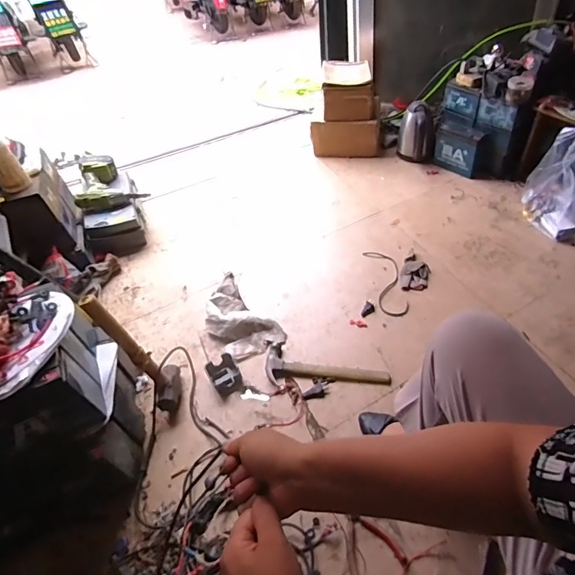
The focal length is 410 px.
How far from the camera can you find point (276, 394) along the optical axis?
40.86 inches

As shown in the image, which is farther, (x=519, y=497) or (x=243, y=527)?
(x=243, y=527)

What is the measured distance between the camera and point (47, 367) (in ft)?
2.510

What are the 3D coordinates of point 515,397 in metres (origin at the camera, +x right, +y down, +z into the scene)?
(0.286, 0.138, 0.475)

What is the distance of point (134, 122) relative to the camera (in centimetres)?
234.5

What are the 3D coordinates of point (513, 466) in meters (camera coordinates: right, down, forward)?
(0.188, 0.149, 0.317)

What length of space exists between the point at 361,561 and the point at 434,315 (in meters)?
0.641

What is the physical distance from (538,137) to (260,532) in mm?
1554

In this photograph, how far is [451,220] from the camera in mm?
1409

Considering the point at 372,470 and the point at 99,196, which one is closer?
the point at 372,470

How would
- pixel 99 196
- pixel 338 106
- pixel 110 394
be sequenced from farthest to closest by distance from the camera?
pixel 338 106
pixel 99 196
pixel 110 394

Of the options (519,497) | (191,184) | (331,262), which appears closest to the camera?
(519,497)

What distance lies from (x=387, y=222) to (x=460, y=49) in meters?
0.903

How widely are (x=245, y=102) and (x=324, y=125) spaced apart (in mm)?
997

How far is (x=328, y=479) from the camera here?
14.94 inches

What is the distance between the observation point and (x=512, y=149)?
56.62 inches

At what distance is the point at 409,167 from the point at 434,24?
23.90 inches

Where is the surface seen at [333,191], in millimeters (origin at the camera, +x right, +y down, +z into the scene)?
(185, -376, 1559)

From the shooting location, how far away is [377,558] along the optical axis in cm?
77.0

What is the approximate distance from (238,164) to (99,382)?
1220 mm

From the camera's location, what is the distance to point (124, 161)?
7.112 ft

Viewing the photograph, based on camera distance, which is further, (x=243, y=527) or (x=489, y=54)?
(x=489, y=54)

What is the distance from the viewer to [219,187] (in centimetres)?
177.7
